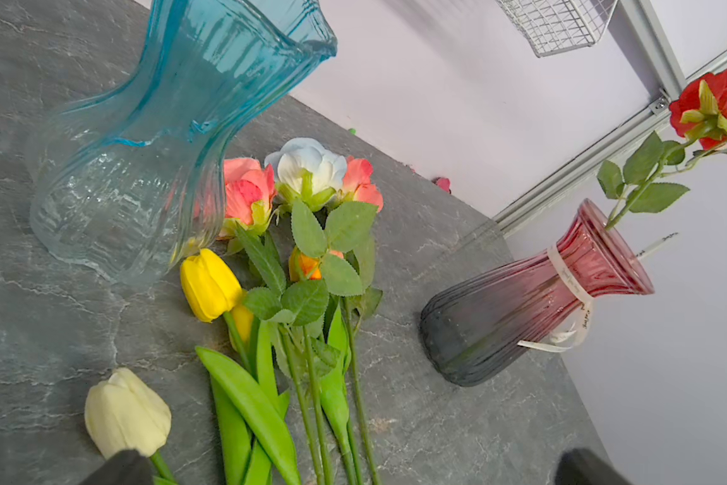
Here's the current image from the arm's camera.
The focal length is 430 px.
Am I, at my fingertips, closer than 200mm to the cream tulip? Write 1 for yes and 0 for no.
1

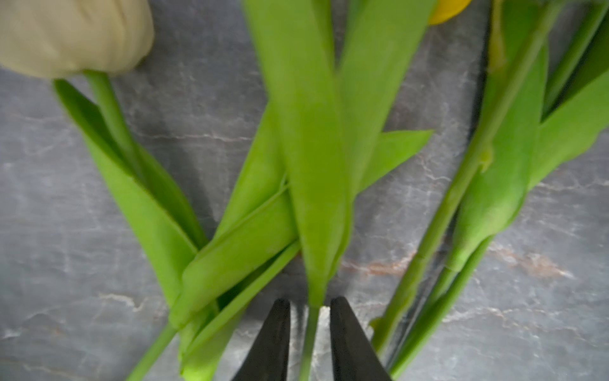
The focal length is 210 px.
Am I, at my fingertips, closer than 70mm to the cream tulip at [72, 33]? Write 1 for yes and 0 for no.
0

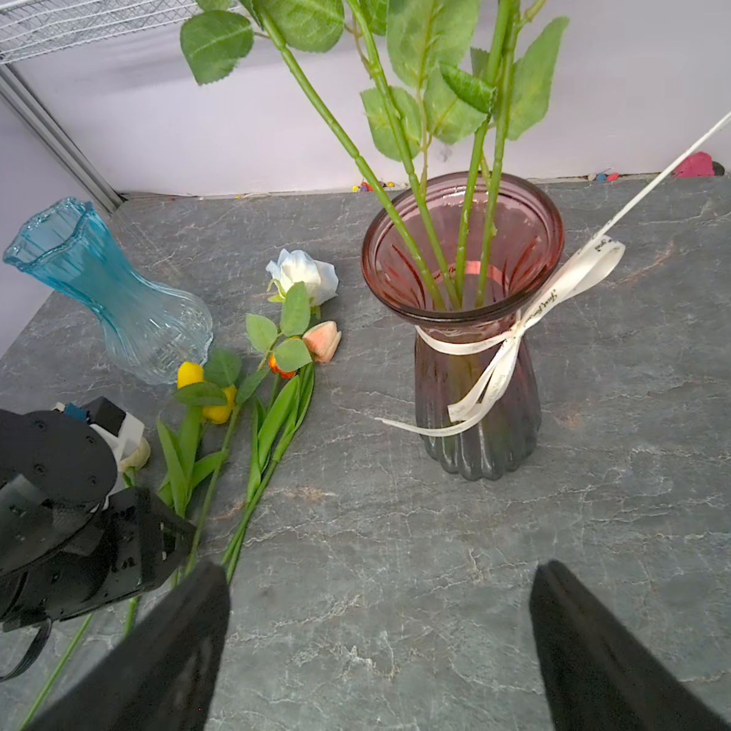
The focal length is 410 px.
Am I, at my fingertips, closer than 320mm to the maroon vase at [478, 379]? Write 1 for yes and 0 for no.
1

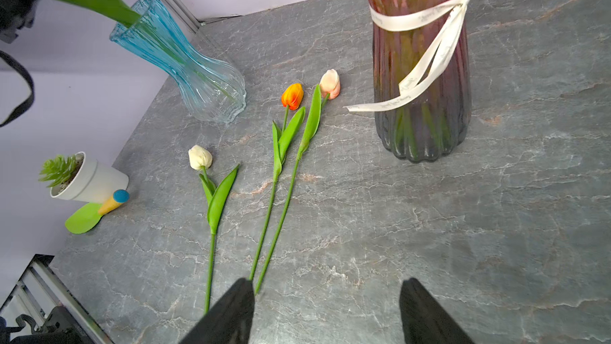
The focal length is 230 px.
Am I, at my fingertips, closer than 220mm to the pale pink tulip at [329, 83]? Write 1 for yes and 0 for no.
0

